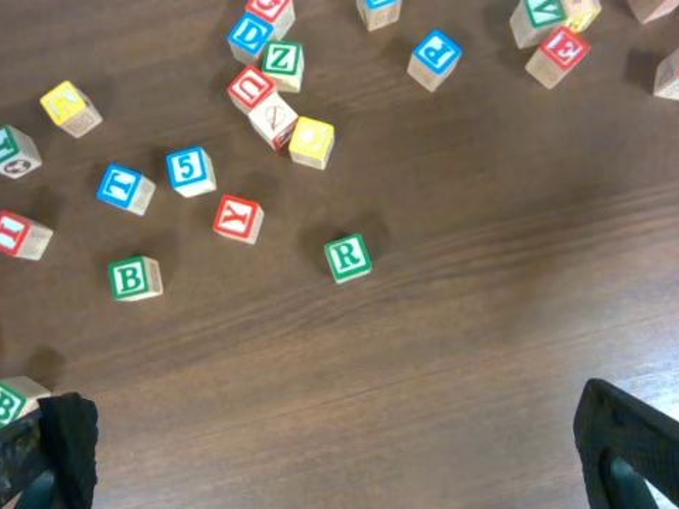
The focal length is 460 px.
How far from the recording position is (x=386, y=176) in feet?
1.314

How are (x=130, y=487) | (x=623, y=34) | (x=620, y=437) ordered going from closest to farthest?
1. (x=620, y=437)
2. (x=130, y=487)
3. (x=623, y=34)

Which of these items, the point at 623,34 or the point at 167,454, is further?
the point at 623,34

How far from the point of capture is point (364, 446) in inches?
14.54

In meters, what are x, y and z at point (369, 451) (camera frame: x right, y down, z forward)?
(0.024, 0.158, 0.369)

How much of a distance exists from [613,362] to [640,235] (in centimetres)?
10.9

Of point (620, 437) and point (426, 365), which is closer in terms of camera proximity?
point (620, 437)

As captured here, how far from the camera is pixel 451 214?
1.296 feet

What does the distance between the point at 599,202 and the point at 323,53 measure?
0.274m

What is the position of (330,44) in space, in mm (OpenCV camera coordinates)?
(-9, -192, 419)

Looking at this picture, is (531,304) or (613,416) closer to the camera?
(613,416)

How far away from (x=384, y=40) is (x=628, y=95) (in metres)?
0.220

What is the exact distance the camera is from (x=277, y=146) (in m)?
0.396

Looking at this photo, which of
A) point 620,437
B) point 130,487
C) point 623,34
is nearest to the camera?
point 620,437

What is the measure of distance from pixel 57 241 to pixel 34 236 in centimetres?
2.1

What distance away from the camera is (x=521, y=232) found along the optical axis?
39.2 cm

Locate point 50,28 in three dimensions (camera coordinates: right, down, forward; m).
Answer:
(-0.276, -0.216, 0.425)

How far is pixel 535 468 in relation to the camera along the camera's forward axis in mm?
366

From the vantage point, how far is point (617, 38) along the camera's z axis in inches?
16.37

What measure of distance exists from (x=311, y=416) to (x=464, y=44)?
351mm

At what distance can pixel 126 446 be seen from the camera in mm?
370

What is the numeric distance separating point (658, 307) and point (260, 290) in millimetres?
327

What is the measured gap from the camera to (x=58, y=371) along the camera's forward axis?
379 mm
